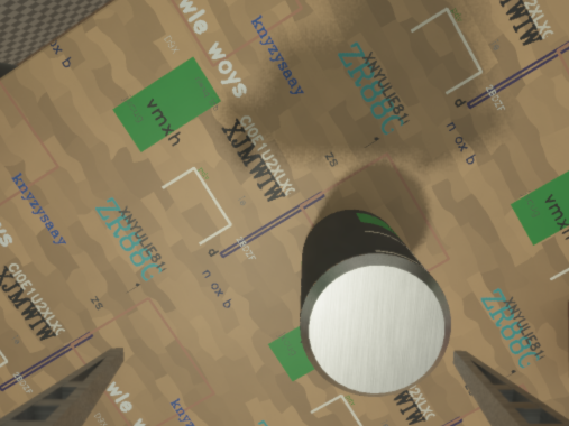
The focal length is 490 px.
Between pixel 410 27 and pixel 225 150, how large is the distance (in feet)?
0.462

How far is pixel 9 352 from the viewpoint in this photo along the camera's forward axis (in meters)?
0.352

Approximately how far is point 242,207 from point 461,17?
0.603ft

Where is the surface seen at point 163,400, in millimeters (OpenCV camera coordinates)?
(-86, 134, 354)

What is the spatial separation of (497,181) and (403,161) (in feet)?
0.207

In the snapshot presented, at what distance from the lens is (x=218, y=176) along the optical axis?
32.4 centimetres

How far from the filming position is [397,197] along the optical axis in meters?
0.321

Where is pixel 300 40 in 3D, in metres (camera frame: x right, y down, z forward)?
(0.010, -0.109, 0.307)

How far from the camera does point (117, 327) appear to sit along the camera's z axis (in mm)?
346

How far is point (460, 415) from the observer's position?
346 millimetres

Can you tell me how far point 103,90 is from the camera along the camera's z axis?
317 mm

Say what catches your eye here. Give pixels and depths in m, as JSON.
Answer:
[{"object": "can", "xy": [369, 307], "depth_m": 0.208}]

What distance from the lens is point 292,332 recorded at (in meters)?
0.341

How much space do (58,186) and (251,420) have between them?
0.692 ft

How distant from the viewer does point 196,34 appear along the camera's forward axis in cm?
30.9
